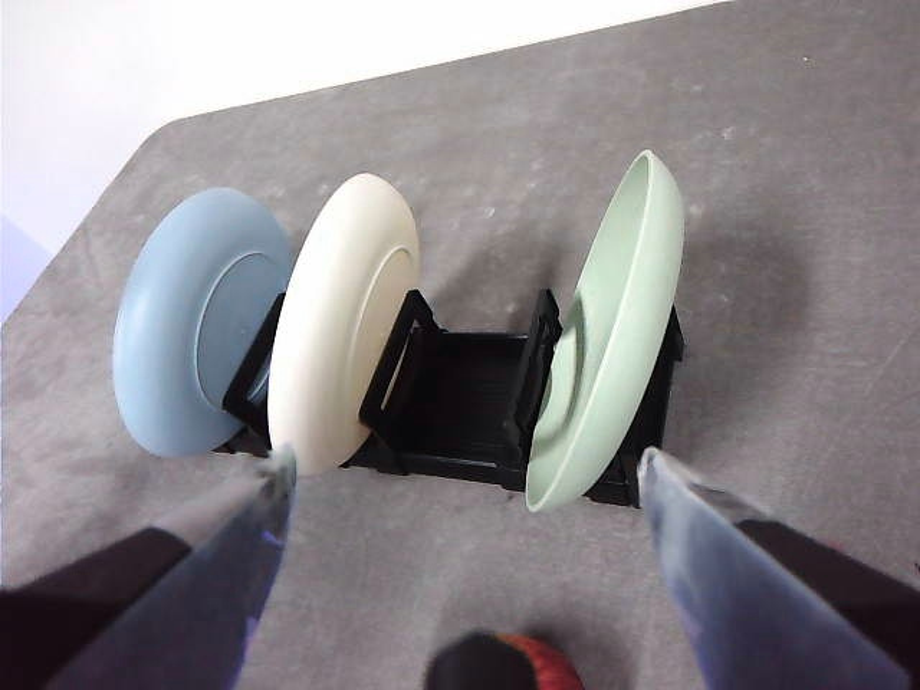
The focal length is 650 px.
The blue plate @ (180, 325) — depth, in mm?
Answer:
418 mm.
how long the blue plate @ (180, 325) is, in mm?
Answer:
190 mm.
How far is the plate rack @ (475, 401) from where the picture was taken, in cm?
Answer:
47.2 cm.
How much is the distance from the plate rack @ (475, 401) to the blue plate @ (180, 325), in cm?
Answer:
20.5 cm.
